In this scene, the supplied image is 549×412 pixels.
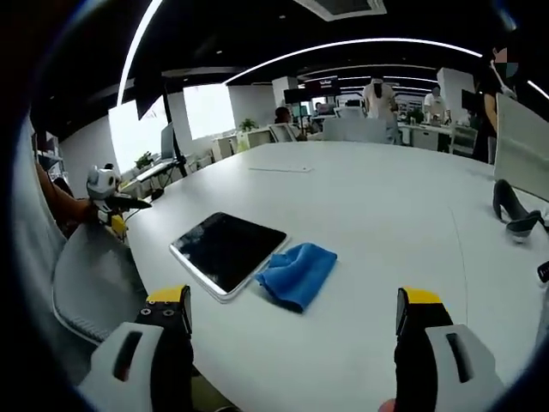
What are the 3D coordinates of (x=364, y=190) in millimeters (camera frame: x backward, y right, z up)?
(-438, 210, 46)

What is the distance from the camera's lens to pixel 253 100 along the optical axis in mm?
5231

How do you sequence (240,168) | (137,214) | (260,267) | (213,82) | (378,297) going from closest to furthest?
(378,297), (260,267), (137,214), (240,168), (213,82)

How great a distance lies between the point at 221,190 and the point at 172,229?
0.788ft

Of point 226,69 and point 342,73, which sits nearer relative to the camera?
point 226,69

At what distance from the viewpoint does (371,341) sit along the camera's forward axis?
0.139 meters

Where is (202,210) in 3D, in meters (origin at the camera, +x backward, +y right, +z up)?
(-0.482, -0.236, -0.006)

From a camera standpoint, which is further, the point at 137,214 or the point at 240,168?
the point at 240,168

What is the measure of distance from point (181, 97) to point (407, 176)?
530.7 centimetres

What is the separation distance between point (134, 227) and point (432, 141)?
11.395 feet

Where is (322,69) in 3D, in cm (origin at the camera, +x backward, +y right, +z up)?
(-427.2, 118.1, 429.3)

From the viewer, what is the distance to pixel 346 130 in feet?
3.756

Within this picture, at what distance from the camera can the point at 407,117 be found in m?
2.424

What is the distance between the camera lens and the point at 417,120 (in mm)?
2355

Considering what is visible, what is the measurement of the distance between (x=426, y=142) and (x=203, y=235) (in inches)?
126.84

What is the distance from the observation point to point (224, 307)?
20.8cm

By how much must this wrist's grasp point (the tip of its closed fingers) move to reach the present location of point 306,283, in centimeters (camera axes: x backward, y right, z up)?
(-8.5, 1.6, -3.9)

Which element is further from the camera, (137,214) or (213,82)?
(213,82)

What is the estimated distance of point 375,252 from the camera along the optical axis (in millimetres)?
253

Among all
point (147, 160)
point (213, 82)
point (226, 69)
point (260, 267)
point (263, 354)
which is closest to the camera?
point (263, 354)

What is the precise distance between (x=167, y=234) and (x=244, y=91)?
6.042 meters

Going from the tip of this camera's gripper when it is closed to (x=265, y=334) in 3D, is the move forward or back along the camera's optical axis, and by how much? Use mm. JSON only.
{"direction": "forward", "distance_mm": 43}

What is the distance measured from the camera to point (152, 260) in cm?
30.7

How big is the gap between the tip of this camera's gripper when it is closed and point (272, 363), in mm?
111

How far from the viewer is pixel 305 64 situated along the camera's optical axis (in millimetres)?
4100

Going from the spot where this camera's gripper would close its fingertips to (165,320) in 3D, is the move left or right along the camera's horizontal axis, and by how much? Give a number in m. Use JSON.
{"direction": "left", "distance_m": 0.067}

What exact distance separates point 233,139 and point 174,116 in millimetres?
1826
